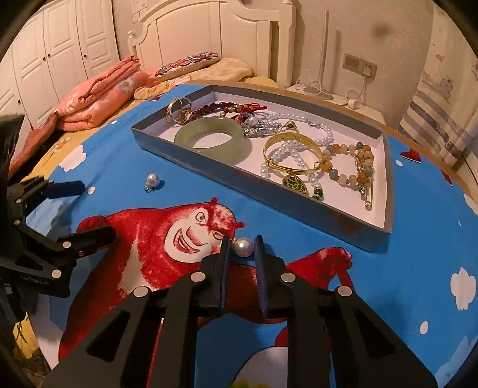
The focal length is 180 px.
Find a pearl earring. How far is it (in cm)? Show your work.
Location: (243, 246)
Endpoints: (243, 237), (243, 257)
Span in the image = 257 - 237 = 20 px
Actual span ≈ 1.4 cm
Depth = focal length * actual span / span in the image = 180 * 1.4 / 20 = 12.6 cm
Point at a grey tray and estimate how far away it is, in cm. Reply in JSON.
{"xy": [269, 191], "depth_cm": 13.6}
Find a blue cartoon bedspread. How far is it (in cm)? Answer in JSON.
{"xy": [388, 268], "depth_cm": 10.7}
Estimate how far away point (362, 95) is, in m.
0.685
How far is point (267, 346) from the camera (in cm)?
8.5
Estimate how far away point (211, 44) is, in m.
0.866
